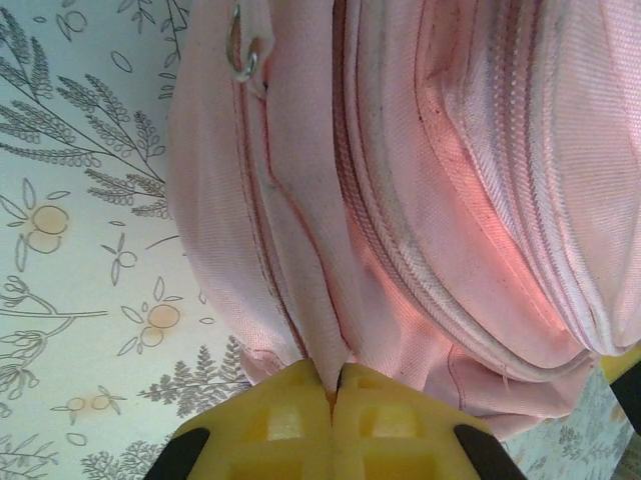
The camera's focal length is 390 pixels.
1. Work out how far the spot at pixel (548, 196) is from the camera's viewpoint. (Unit: centimeters)
around 9.9 cm
2. What's the depth to the spot at pixel (54, 34)? (Unit: centimeters)
around 12.6 cm
3. distance camera the spot at pixel (281, 221)
(Unit: centimeters)
around 8.2 cm
4. Does the spot at pixel (424, 218) fall at a range of less than 6 cm from the camera?
no
